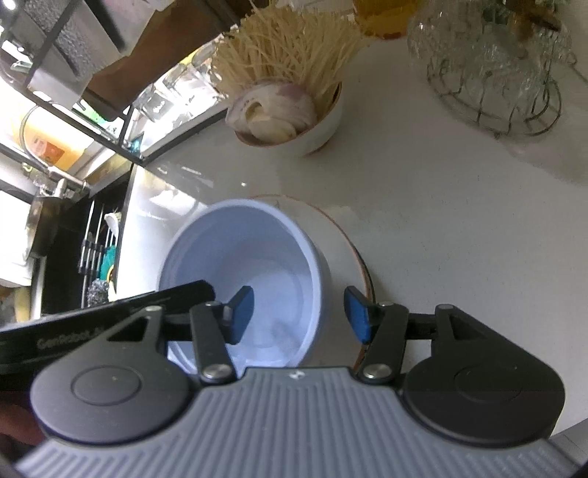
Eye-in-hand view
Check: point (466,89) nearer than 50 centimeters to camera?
yep

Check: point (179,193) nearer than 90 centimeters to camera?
yep

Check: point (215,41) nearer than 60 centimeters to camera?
yep

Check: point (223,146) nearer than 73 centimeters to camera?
yep

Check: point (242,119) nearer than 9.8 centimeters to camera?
nope

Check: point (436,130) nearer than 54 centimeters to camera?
yep

